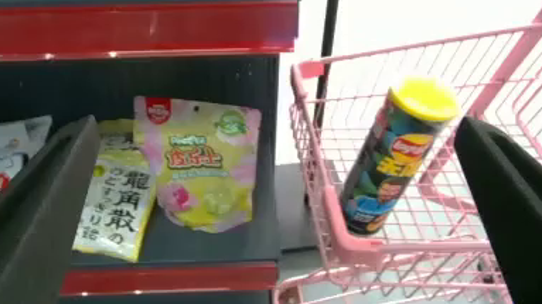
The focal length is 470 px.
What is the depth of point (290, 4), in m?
0.36
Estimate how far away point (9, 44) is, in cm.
36.3
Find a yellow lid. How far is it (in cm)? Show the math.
Pixel: (421, 94)
Edge pixels: (389, 98), (454, 98)
Size in pixels = 454 - 389 = 65 px
True size ≈ 6.3 cm
Distance from the camera = focal length · true size / size in pixels = 470 · 6.3 / 65 = 45.6 cm
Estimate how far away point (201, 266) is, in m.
0.68
